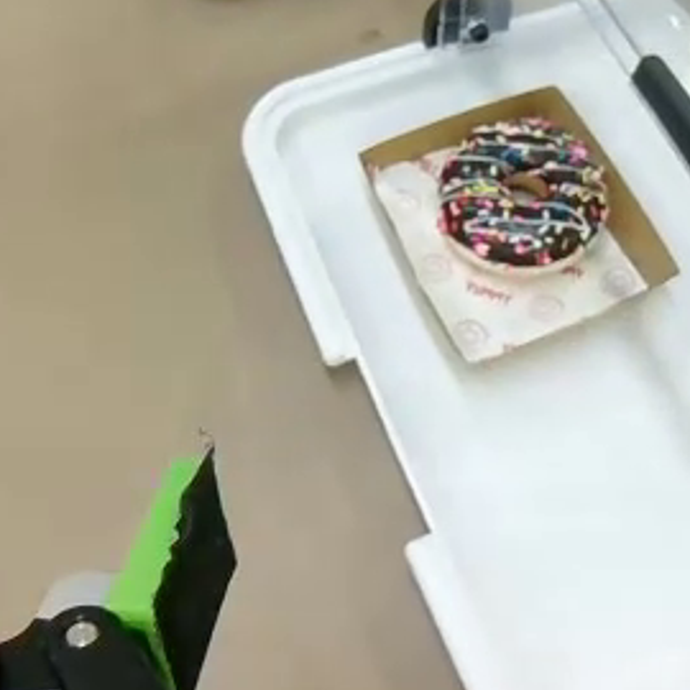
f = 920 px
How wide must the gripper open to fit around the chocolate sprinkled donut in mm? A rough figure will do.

about 90 mm

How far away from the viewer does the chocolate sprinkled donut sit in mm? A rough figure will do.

about 502 mm

